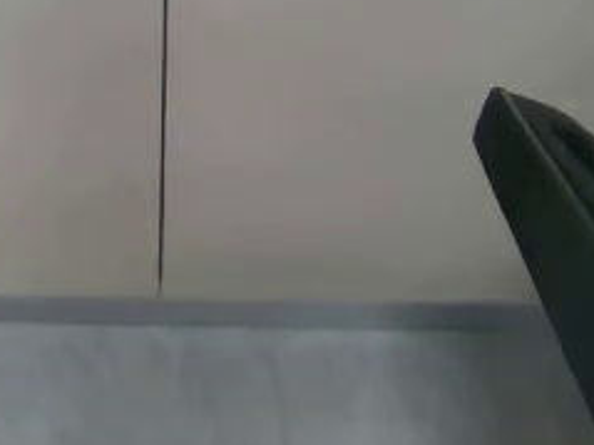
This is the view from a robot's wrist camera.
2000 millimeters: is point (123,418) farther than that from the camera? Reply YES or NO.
NO
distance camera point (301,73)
585 millimeters
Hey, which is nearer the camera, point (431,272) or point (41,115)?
Point (41,115)
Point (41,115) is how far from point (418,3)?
280 millimeters
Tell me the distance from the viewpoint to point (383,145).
653 millimeters
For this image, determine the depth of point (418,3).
556 millimeters
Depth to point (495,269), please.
792 millimeters
